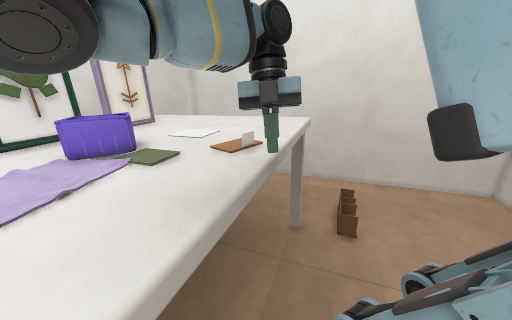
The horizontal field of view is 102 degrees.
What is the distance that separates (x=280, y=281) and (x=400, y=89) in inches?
68.86

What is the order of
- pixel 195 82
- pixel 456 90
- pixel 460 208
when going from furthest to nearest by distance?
pixel 195 82, pixel 460 208, pixel 456 90

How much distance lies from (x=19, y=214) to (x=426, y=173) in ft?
7.93

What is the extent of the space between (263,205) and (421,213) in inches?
46.61

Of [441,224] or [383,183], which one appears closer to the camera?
[441,224]

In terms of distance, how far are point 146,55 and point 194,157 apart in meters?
0.33

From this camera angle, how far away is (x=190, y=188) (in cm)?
37.8

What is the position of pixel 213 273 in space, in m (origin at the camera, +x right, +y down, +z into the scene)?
(-0.224, 0.598, 1.093)

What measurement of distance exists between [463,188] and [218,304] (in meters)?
2.17

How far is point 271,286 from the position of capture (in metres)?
1.01

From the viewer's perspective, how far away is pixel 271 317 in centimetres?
87.4

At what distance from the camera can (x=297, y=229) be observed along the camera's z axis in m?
1.40

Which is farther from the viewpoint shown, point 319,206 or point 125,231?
point 319,206

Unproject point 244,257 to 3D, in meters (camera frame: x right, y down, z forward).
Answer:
(-0.066, 0.560, 1.191)

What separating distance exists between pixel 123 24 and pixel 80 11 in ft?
0.13

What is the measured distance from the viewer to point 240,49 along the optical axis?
0.28 meters

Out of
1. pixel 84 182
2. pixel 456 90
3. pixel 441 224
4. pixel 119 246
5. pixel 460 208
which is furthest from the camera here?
pixel 460 208

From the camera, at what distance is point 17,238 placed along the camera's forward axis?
259 mm

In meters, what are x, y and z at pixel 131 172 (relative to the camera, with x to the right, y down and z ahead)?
(-0.278, 0.028, 0.462)

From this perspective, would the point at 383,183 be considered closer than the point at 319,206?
No

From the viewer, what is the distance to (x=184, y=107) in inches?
91.24

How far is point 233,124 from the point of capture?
106.0 cm

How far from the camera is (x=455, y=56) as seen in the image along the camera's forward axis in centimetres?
18.3
